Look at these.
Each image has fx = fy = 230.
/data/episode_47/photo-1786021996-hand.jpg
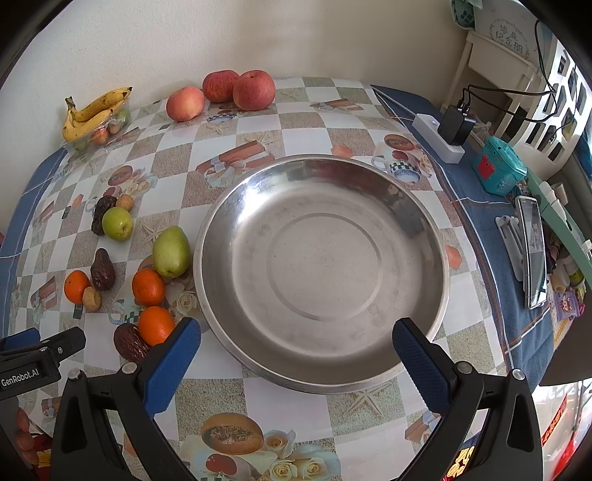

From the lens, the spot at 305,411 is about 15.4 cm away.
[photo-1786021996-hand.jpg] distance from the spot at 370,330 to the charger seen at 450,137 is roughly 34.2 cm
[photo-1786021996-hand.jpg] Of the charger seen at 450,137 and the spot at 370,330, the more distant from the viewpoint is the charger seen at 450,137.
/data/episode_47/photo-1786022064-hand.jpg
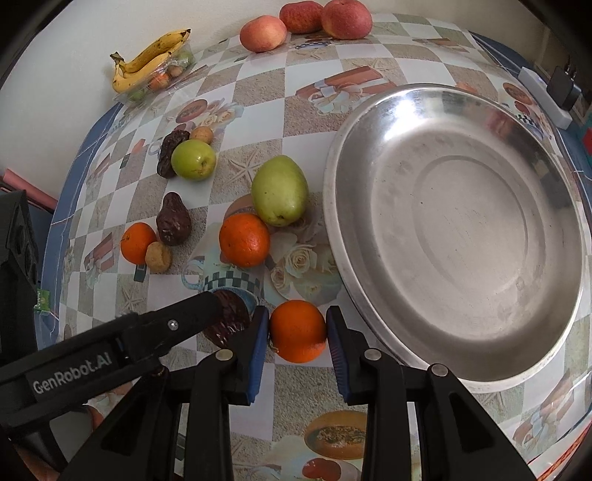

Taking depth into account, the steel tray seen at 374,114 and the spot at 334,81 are 9.3 cm apart.
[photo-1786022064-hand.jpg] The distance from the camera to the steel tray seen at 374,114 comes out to 13.9 cm.
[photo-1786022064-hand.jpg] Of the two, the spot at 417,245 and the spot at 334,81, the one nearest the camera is the spot at 417,245.
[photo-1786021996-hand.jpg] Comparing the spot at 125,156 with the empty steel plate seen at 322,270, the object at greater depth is the spot at 125,156.
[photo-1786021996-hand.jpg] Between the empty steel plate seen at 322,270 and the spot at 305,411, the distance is 13.0 cm.
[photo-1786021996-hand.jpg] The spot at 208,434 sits 13.7 cm from the camera.
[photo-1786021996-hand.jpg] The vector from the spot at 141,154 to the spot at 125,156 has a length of 4.2 cm.
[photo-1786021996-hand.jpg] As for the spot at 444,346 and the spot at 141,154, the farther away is the spot at 141,154.
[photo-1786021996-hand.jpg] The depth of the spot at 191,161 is 27.4 cm.
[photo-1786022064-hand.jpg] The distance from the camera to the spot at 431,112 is 14.3 cm.
